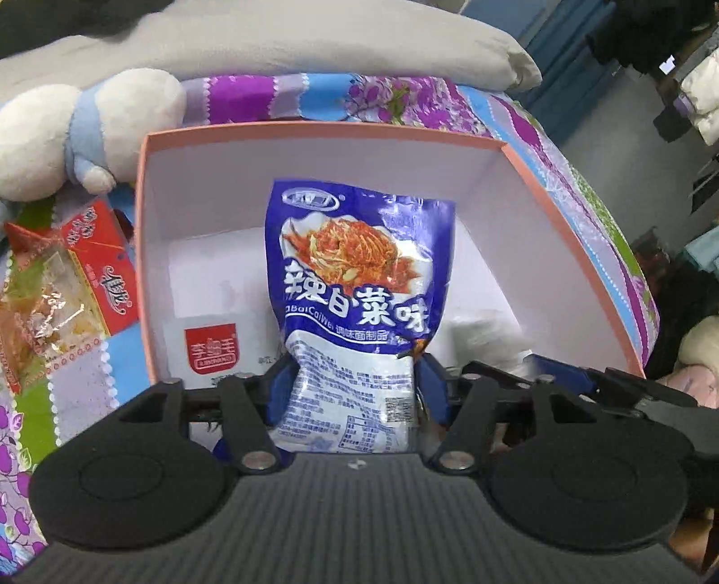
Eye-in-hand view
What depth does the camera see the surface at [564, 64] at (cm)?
151.4 cm.
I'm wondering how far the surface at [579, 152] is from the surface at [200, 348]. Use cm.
244.5 cm.
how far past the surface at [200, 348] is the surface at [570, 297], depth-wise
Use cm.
11.0 cm.
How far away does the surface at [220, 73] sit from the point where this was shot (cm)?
32.7 cm.
